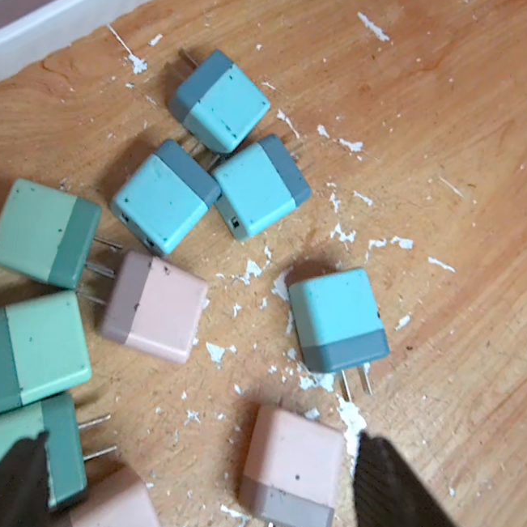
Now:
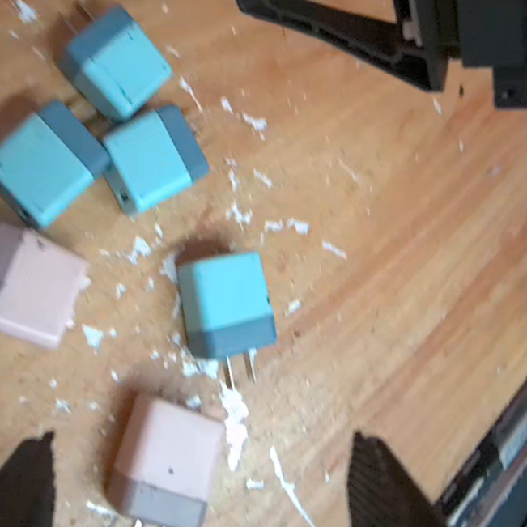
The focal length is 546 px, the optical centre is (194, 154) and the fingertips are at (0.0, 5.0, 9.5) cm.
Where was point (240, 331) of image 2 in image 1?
[352, 346]
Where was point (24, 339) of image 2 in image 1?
[158, 355]
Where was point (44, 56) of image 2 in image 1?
[156, 102]
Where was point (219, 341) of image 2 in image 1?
[333, 355]
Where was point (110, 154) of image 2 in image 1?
[220, 185]
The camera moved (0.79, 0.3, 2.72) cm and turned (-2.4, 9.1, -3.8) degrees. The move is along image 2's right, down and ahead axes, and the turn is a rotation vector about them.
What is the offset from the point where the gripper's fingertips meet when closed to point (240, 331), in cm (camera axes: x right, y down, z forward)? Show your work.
Match in image 1: (352, 346)
Lens distortion: small
Without the rotation = (352, 346) rotated by (2.4, -9.1, 3.8) degrees = (248, 322)
Shift in y = 322 - 331 = -9 px, too small to triangulate
Depth ≈ 27.0 cm
Right of the camera ≈ 2.3 cm
Down from the camera ≈ 8.2 cm
Offset = (right, down, depth) - fingertips = (2.3, 8.2, 27.0) - (0.0, 5.0, 9.5) = (2.3, 3.2, 17.5) cm
Between the fingers? no
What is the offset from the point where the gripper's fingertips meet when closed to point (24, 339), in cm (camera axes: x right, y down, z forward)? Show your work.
Match in image 1: (158, 355)
Lens distortion: small
Without the rotation = (158, 355) rotated by (2.4, -9.1, 3.8) degrees = (58, 328)
Shift in x = 58 - 24 = 34 px
Pixels from centre = 58 - 194 = -136 px
Depth = (focal length * move right - pixels from centre * move ahead) / shift = (546 * 0.79 - (-136) * 2.72) / 34 = (431.34 - (-369.92)) / 34 = 801.26 / 34 = 23.6 cm
Right of the camera ≈ -7.4 cm
Down from the camera ≈ 7.5 cm
Offset = (right, down, depth) - fingertips = (-7.4, 7.5, 23.6) - (0.0, 5.0, 9.5) = (-7.4, 2.5, 14.1) cm
Between the fingers? no
